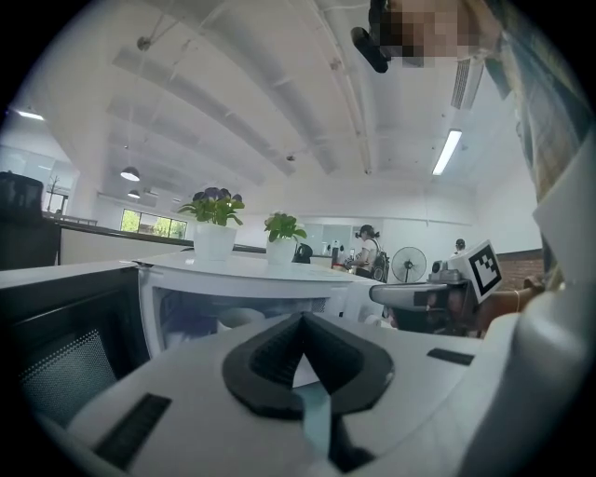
Compare point column 309, row 120 with point column 412, row 243: which one is closer to the camera?
point column 309, row 120
How far is point column 309, row 120 to point column 342, row 216, in metres?
2.40 metres
What's the z-distance of point column 245, row 336 from the camera, in metres?
0.07 metres
What distance separates point column 390, row 199 from the camera, in metres?
3.11 metres
What's the depth to point column 351, row 165, in metres?
3.28 metres
What's the depth of point column 410, row 189 in this frame, in metres?
2.90 metres
Can you estimate how far point column 351, row 165 is from point column 390, row 199, in metres?
1.33 metres
